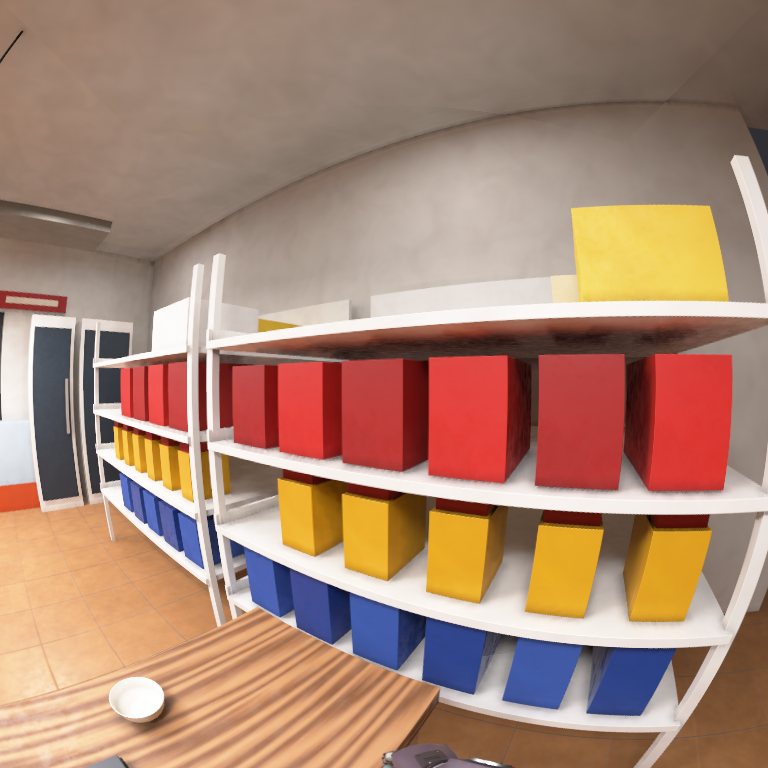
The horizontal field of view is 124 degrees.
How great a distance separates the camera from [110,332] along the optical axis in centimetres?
380.4

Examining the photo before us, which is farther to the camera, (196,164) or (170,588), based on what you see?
(196,164)

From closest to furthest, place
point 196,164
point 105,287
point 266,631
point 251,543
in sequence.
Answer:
point 266,631 < point 251,543 < point 196,164 < point 105,287

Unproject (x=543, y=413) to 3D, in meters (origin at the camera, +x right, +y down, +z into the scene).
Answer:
(0.392, 0.073, 0.812)

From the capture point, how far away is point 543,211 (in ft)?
6.774

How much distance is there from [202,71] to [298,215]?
1.792 metres

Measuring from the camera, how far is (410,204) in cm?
258.4

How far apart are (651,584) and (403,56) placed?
2.899 metres

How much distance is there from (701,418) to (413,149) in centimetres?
289.7

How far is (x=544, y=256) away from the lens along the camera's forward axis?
208.4 centimetres

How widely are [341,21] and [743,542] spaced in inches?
163.01

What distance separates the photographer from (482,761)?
0.164 m

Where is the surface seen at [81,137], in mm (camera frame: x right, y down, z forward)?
(-2623, -2137, 1724)

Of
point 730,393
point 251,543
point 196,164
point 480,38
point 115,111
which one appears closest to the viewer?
point 730,393

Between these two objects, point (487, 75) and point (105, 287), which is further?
point (105, 287)

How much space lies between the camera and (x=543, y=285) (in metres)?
1.972

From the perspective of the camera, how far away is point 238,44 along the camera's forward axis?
1.361 m

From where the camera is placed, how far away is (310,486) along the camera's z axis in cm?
123.0

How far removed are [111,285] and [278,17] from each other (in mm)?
5021

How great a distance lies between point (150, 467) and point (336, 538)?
5.083ft

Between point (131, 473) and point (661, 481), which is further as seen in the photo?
point (131, 473)

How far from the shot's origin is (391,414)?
1.031m

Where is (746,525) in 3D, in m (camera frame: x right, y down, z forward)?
(2.381, 0.929, 1.313)
